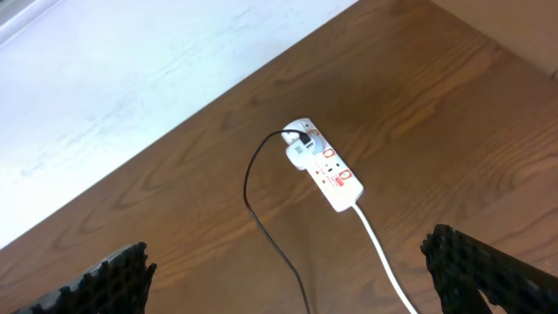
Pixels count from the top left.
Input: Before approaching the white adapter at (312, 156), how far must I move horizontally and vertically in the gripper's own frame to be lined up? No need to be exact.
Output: 6 centimetres right and 15 centimetres down
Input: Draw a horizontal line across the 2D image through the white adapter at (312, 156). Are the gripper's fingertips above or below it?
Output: Below
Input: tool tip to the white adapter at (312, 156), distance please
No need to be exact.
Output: Approx. 44 centimetres
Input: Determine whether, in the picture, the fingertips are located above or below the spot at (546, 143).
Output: Below
